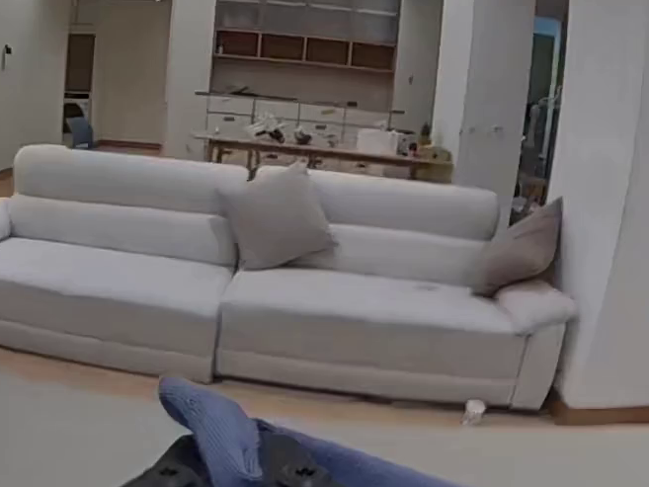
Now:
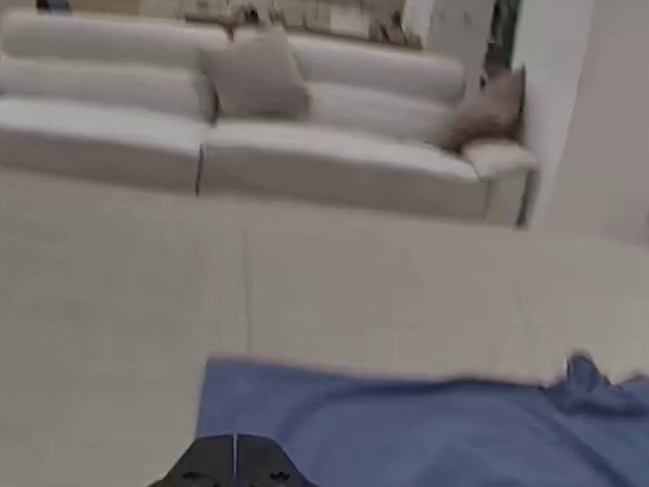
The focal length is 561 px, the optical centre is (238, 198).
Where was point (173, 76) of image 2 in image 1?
[191, 218]
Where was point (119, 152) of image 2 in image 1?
[132, 310]
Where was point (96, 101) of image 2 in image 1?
[112, 244]
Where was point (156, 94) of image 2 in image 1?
[174, 238]
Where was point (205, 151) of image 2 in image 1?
[224, 312]
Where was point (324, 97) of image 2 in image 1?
[350, 239]
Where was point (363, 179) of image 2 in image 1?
[391, 336]
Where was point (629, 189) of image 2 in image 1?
out of view
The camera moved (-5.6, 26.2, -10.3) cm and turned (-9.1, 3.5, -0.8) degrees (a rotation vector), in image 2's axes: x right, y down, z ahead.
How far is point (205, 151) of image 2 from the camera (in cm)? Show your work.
Match in image 1: (224, 312)
Lens distortion: small
Without the rotation = (224, 312) rotated by (9.1, -3.5, 0.8) degrees = (189, 221)
Disparity in y = 221 − 151 = 70 px
Pixels from centre = 221 − 198 = 23 px
Depth = (focal length × move down − pixels from centre × move ahead) / disparity = (561 × 26.2 − 23 × (-10.3)) / 70 = (14698.2 − (-236.9)) / 70 = 14935.1 / 70 = 213.4 cm
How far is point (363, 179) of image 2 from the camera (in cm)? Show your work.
Match in image 1: (391, 336)
Lens distortion: too large to triangulate
Depth by eye ≈ 212.3 cm
